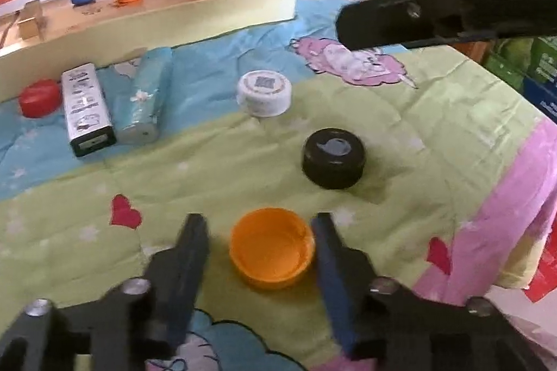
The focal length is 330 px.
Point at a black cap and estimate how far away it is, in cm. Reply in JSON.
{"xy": [333, 157], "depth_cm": 14.4}
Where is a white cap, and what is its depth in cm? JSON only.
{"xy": [264, 94], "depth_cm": 17.6}
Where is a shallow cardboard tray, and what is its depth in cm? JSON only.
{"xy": [134, 29], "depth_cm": 21.3}
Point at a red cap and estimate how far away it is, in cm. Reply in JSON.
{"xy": [39, 98], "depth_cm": 17.3}
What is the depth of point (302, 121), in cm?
18.0
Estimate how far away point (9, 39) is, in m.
0.244
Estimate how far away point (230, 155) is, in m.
0.160
